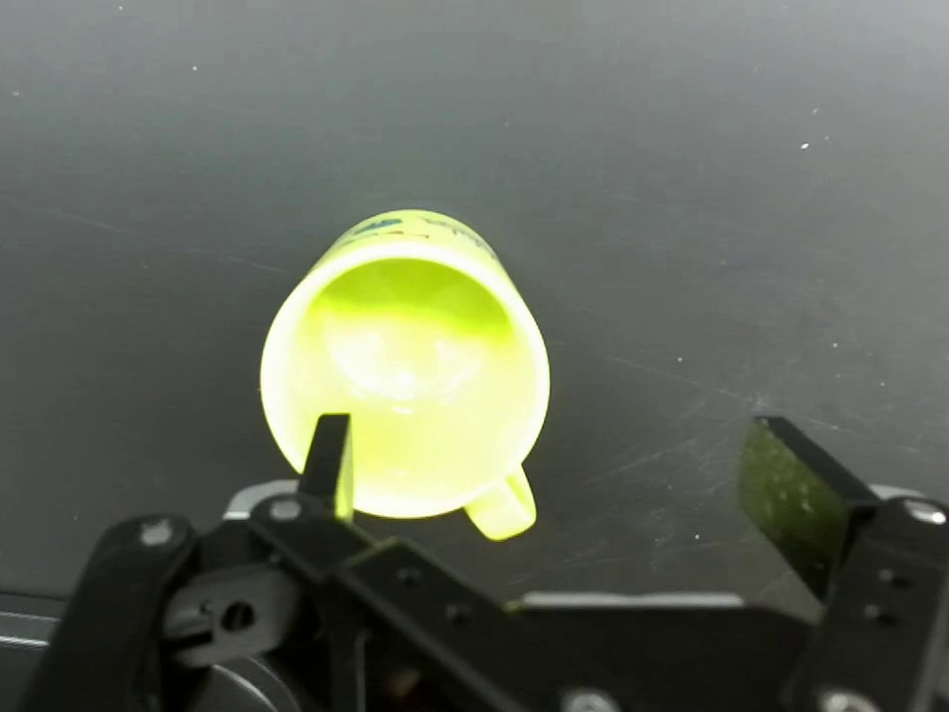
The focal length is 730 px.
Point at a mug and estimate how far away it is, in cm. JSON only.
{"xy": [413, 376], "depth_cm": 30.4}
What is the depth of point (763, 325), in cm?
30.7
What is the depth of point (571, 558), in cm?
34.4
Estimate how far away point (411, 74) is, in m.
0.277
